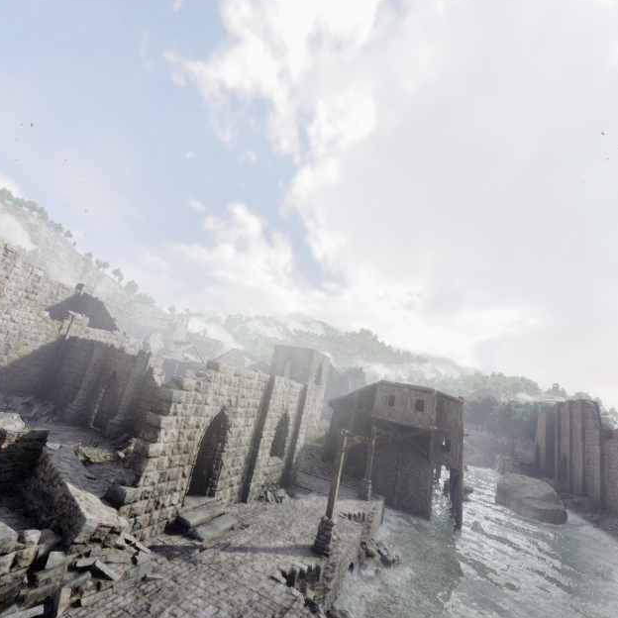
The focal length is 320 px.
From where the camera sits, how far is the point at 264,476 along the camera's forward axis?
61.0 feet

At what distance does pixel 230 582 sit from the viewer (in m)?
9.78

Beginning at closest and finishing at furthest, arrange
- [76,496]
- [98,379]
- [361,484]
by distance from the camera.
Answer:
[76,496] → [361,484] → [98,379]

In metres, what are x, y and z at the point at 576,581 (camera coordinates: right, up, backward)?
(17.85, -18.27, -21.06)

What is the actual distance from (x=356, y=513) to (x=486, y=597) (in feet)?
24.3

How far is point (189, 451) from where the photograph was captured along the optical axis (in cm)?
1277

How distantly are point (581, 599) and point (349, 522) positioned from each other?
1529 centimetres

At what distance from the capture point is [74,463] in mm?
11585

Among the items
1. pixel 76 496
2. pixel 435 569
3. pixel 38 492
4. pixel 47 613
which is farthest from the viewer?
pixel 435 569

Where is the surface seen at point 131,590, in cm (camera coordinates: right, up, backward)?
(-475, -756, -840)

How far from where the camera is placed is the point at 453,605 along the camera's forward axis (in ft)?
48.6

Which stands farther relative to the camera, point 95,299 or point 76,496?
point 95,299

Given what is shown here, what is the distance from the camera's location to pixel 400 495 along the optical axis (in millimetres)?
26056

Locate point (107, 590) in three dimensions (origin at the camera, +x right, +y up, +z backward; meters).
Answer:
(-5.16, -7.24, -8.03)

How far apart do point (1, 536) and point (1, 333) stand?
21542 millimetres

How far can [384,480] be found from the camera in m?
26.8

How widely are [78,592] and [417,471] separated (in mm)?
24430

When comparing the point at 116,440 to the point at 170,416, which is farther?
the point at 116,440

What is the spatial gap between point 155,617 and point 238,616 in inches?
82.4

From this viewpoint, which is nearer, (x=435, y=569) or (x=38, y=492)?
(x=38, y=492)

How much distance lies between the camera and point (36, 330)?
24.5 m

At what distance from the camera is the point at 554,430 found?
56.1 meters

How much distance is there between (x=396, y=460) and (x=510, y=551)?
32.8 feet
